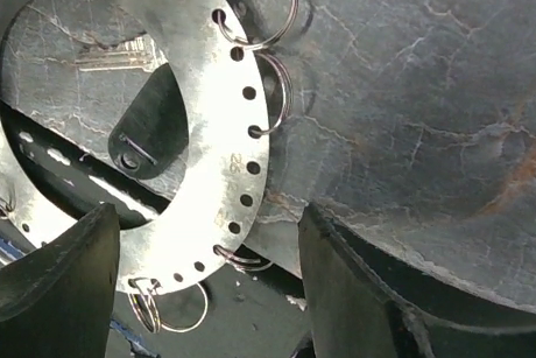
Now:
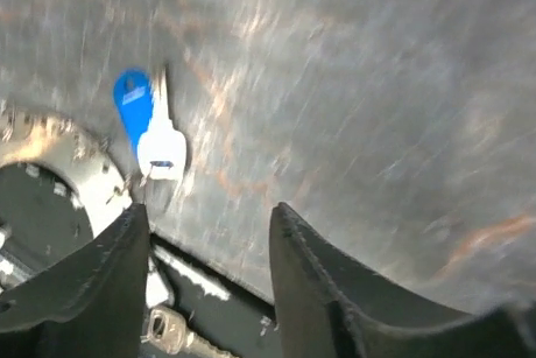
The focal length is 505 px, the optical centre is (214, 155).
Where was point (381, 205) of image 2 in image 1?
[398, 107]
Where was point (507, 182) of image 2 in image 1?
out of view
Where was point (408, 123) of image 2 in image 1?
out of view
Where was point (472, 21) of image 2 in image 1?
out of view
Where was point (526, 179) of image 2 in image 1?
out of view
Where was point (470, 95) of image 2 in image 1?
out of view
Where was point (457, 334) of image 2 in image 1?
on the gripper
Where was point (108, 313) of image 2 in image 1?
on the gripper
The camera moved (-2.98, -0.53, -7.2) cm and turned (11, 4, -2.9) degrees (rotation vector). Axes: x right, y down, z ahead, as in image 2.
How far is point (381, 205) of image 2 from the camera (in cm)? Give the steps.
Match in image 1: (398, 107)
Lens distortion: small
With the camera's turn undone = (398, 107) rotated by (-11, -4, 2.9) degrees = (359, 213)
Disparity in x = 359 - 381 = -22 px
Pixels from centre = 359 - 214 = 145 px
Depth = (focal length × move right - pixels from centre × move ahead) / disparity = (505 × (-2.98) - 145 × (-7.2)) / (-22) = (-1504.9 - (-1044)) / (-22) = -460.9 / (-22) = 20.9 cm
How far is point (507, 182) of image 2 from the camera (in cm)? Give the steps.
Match in image 1: out of view, so can't triangulate
Depth by eye ≈ 19.0 cm
